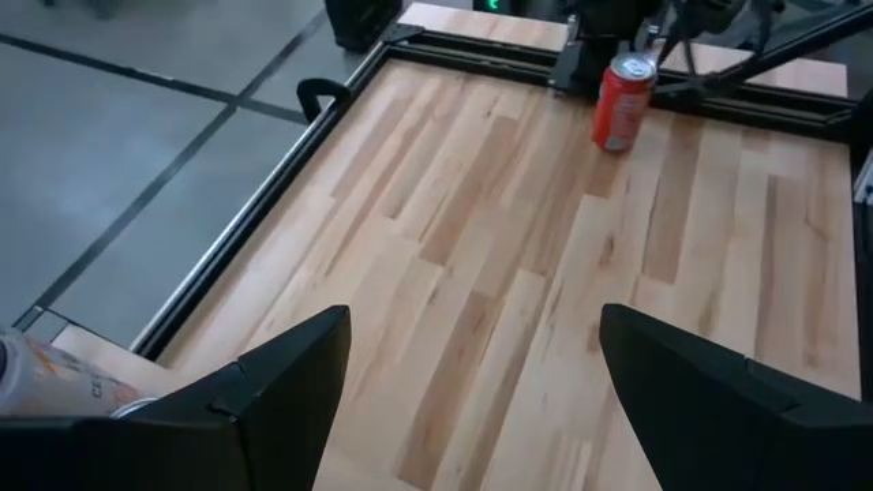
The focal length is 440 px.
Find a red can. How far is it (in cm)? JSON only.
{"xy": [632, 72], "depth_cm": 54.9}
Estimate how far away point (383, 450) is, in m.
0.451
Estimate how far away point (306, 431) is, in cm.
8.0
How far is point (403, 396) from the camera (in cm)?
48.0
